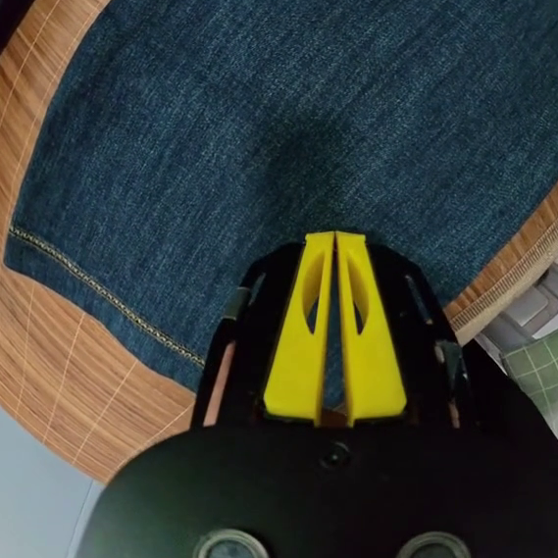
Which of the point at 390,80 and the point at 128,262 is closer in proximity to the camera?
the point at 390,80

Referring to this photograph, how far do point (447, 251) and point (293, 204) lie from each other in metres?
0.117

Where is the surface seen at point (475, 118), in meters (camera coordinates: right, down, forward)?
(0.126, -0.104, 0.130)

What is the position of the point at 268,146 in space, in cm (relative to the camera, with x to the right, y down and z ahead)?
(-0.9, -8.5, 16.9)

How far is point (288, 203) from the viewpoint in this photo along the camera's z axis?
18.6 centimetres

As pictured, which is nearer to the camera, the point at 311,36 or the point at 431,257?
the point at 311,36

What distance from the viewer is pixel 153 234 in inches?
8.20

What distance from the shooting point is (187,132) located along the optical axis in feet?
0.558

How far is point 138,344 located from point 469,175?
1.031 feet

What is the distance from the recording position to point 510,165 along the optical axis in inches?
5.42

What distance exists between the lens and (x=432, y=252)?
17.8cm

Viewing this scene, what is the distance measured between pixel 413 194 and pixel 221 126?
0.138m

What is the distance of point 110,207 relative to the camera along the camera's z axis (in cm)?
20.0

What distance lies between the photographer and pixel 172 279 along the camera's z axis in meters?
0.222

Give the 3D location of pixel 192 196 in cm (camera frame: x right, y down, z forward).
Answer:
(-6.4, -5.7, 19.2)

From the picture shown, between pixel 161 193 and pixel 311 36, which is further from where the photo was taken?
pixel 161 193

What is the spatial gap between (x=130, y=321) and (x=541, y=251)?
0.380 m

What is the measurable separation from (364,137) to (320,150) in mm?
30

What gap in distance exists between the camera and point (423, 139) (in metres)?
0.147

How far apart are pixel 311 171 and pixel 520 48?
0.181 metres

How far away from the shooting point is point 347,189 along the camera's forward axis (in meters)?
0.174
